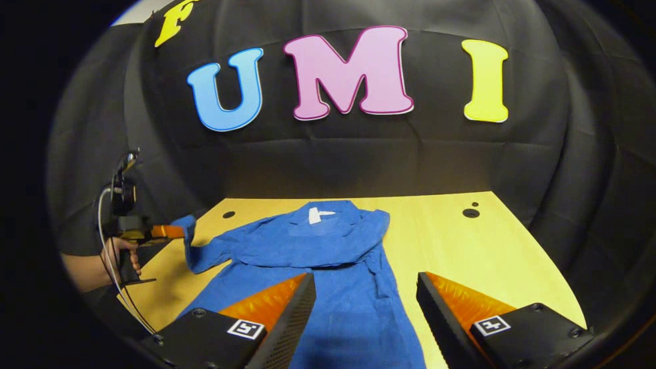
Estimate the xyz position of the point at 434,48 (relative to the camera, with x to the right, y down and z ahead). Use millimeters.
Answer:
(275, -432, 417)

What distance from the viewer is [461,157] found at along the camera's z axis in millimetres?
578

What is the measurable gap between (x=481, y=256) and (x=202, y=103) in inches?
39.02

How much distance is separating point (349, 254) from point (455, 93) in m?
0.56

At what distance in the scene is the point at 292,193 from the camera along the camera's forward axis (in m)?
0.80

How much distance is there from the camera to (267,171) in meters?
0.77

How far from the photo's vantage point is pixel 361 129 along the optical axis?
60.7 cm

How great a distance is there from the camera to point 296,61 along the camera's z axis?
522 mm

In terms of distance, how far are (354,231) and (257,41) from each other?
712 mm

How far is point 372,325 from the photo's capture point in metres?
0.27

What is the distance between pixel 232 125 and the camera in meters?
0.67

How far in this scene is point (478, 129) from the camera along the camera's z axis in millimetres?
511

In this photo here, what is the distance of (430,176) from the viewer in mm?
643

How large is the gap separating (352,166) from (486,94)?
508mm

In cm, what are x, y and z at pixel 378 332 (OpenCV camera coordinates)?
(6.7, 26.4, 25.1)

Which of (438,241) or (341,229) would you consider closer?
(438,241)

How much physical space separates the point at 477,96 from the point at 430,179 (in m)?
0.35

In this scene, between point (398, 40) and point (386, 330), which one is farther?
point (398, 40)

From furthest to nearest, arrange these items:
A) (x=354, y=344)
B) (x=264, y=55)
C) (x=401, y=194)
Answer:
(x=401, y=194) > (x=264, y=55) > (x=354, y=344)

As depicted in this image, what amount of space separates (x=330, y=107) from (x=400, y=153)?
0.27 meters

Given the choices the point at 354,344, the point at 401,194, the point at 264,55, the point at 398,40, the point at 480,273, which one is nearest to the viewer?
the point at 354,344

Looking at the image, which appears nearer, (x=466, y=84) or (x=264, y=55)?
(x=466, y=84)

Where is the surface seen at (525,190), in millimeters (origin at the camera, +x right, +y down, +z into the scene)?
(754, 26, 559)
